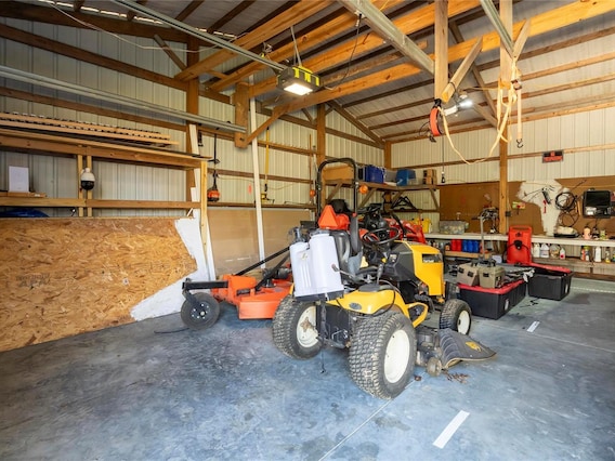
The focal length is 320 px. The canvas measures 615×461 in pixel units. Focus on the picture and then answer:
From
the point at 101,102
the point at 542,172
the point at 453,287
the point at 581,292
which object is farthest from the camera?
the point at 542,172

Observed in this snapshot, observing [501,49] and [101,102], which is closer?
[501,49]

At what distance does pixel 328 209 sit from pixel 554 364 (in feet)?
8.26

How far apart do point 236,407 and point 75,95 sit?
4.71 metres

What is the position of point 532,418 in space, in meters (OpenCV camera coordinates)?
(1.48, 1.24, 2.13)

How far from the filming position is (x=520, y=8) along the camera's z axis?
16.1 ft

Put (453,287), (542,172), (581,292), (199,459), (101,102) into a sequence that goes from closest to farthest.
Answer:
(199,459)
(453,287)
(101,102)
(581,292)
(542,172)

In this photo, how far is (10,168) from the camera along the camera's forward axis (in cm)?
366

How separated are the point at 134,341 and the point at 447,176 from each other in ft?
28.9

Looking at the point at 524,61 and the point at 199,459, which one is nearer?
the point at 199,459

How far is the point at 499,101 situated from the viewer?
3.34m

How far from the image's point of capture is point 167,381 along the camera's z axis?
267 centimetres

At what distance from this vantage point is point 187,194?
18.8ft

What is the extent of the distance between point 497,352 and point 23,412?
3953 millimetres

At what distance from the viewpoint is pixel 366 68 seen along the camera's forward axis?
18.6ft

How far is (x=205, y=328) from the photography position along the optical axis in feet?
12.9

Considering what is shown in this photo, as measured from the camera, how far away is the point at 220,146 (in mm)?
6292

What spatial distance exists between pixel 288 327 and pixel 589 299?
533cm

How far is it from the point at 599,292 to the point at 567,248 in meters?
2.05

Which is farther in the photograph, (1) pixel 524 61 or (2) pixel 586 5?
(1) pixel 524 61

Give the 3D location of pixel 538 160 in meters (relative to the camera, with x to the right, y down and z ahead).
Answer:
(5.65, -1.71, 7.87)

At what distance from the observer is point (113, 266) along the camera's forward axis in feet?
13.4

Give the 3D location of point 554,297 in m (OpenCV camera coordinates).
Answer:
(3.97, 1.07, 5.17)
